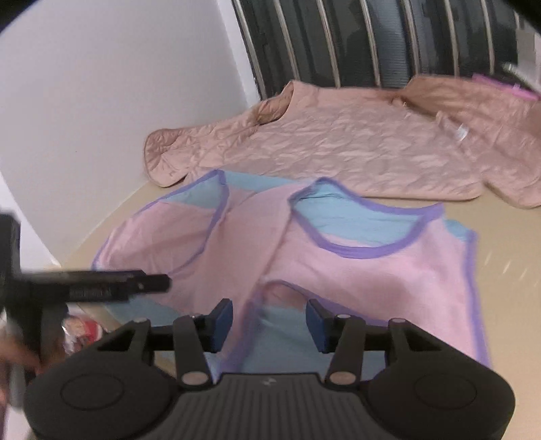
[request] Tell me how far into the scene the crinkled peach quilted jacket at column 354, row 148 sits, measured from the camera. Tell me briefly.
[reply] Somewhere near 15.5 inches.
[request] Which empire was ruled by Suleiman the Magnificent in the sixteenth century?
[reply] The Ottoman Empire
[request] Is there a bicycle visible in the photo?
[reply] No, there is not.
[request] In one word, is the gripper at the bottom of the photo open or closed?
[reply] Open
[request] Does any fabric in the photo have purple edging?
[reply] Yes, the pink and blue fabric has purple edging.
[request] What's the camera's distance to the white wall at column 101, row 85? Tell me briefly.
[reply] Close to 15.0 inches.
